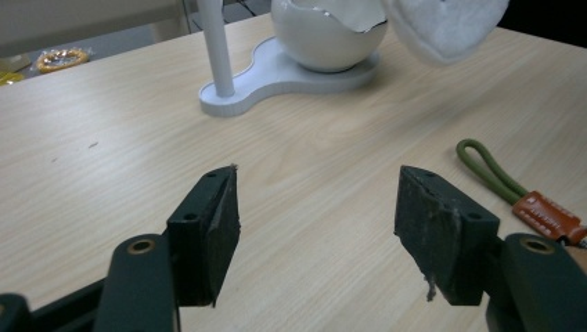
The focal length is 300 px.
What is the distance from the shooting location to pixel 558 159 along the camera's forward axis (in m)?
0.266

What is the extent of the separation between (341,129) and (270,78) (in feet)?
0.359

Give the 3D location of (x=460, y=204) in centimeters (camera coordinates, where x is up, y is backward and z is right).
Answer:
(-0.9, -7.5, 4.2)

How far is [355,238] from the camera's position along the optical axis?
20.8 cm

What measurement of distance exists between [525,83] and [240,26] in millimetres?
428

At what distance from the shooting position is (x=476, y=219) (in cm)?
7.0

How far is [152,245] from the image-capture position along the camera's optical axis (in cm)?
6.7

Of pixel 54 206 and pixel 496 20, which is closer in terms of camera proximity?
pixel 54 206

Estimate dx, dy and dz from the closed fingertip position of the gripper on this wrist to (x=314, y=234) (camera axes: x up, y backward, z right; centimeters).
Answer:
(-4.0, -9.7, 0.5)

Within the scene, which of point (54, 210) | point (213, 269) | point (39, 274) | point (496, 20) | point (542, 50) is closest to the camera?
point (213, 269)

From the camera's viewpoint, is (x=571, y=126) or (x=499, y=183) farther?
(x=571, y=126)

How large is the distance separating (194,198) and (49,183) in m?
0.242

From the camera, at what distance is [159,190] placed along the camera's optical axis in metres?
0.240

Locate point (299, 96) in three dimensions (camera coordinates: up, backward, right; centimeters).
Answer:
(8.0, -34.5, 0.7)

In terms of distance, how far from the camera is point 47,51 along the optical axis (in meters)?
1.680

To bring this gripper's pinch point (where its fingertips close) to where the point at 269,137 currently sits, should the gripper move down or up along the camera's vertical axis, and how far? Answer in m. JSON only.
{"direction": "up", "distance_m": 0.035}

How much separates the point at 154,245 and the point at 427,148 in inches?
10.35

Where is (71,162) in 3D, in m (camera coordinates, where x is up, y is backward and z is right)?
(0.003, -0.264, -0.197)

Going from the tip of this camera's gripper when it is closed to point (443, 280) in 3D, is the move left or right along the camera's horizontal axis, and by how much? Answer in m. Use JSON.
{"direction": "right", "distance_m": 0.028}

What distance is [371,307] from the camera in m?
0.173

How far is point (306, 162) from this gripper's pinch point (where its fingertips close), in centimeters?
15.0

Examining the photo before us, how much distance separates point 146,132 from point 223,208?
25.1 centimetres

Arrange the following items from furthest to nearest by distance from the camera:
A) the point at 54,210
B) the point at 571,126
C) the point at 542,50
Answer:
the point at 542,50, the point at 571,126, the point at 54,210

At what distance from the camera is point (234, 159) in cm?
26.7

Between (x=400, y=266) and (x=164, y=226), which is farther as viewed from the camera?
(x=164, y=226)

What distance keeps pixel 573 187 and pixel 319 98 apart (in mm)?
240

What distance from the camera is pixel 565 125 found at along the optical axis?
303 mm
